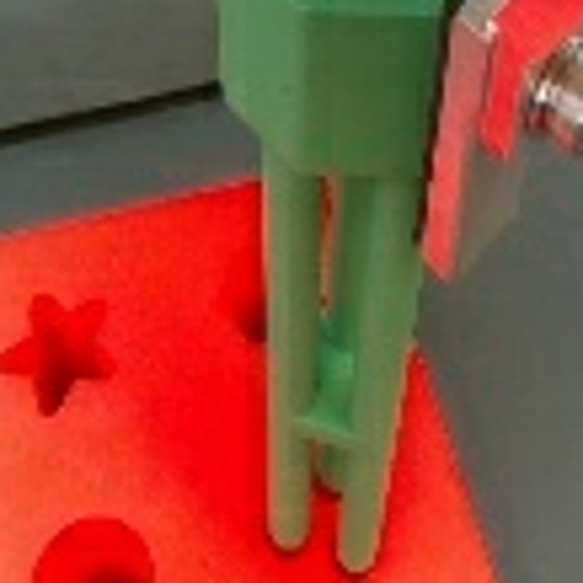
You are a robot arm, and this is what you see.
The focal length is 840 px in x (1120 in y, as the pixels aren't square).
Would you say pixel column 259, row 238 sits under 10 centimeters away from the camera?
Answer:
No.
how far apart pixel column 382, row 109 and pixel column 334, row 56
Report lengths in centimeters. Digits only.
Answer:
1.0
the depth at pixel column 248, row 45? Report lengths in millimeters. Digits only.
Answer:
131
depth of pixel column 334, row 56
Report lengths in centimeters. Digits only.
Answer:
12.2
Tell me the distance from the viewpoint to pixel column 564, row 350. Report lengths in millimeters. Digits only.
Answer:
341
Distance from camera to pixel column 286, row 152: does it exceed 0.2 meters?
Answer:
No.
